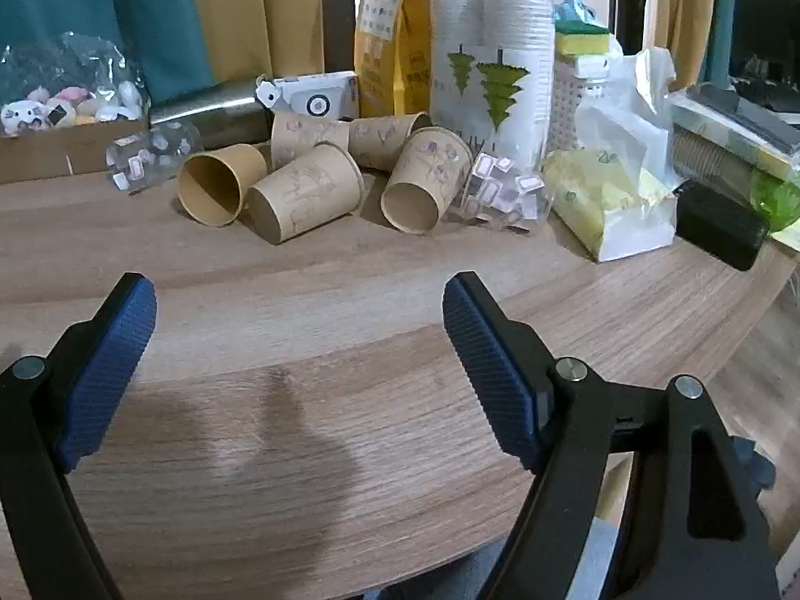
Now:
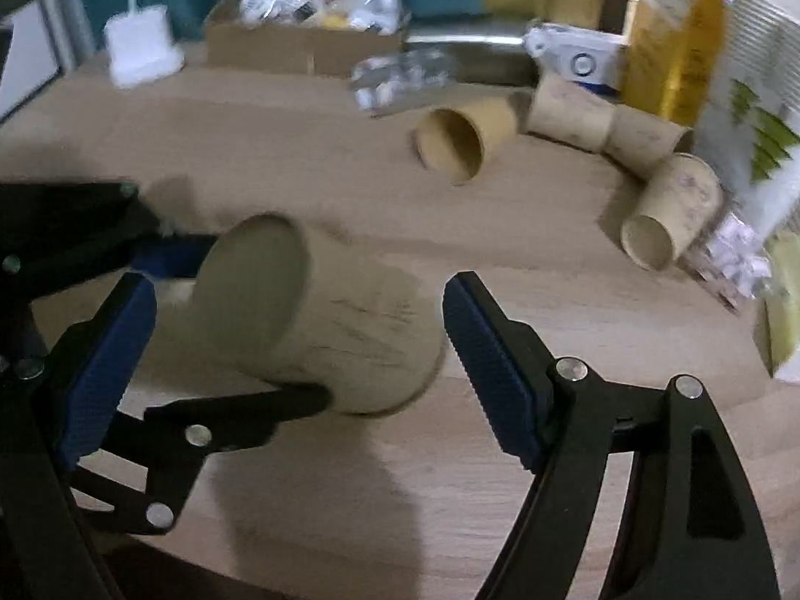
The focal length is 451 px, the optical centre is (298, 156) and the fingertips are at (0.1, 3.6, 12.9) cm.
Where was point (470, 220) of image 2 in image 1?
[239, 246]
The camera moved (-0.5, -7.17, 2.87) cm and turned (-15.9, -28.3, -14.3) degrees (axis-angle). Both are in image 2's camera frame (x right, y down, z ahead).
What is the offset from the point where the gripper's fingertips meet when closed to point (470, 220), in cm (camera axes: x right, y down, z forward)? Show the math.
Match in image 1: (239, 246)
Lens distortion: small
Corrected for the turn = (239, 246) rotated by (15.9, 28.3, 14.3) degrees = (462, 131)
Parallax in y = 131 - 220 = -89 px
Pixels from centre = 131 - 156 = -25 px
Depth = (focal length * move down - pixels from centre * move ahead) / parallax = (451 * (-7.17) - (-25) * 2.87) / (-89) = (-3233.67 - (-71.75)) / (-89) = -3161.92 / (-89) = 35.5 cm
Right of the camera: about 14.4 cm
Down from the camera: about 5.3 cm
Offset = (right, down, depth) - fingertips = (14.4, 5.3, 35.5) - (0.1, 3.6, 12.9) = (14.3, 1.7, 22.6) cm
Between the fingers? no
